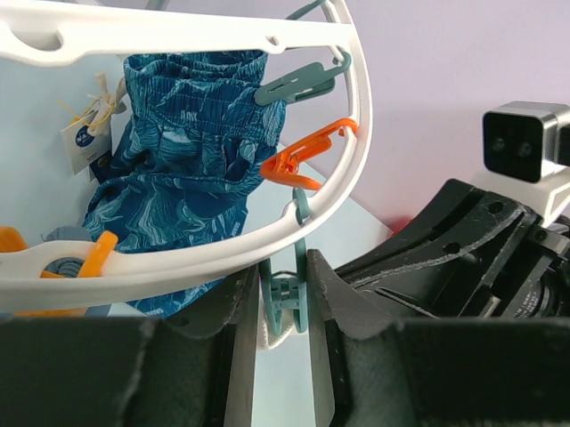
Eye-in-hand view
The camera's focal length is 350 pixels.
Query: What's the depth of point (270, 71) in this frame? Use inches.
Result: 26.1 in
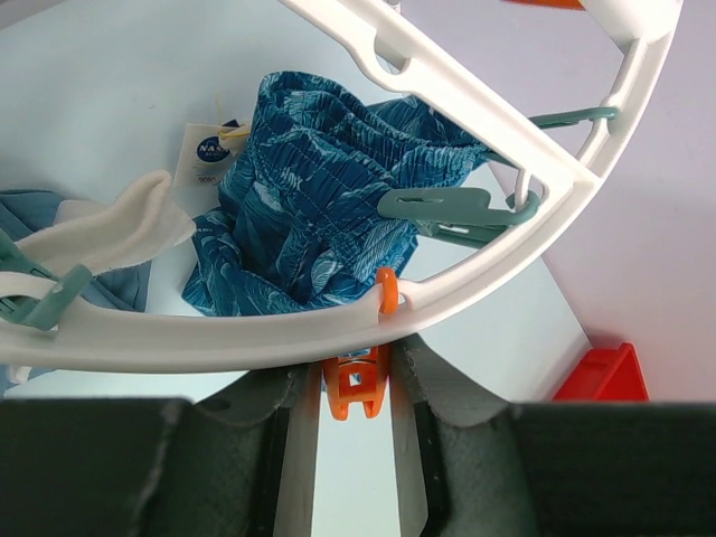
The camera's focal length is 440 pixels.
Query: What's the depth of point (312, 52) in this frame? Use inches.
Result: 20.4 in
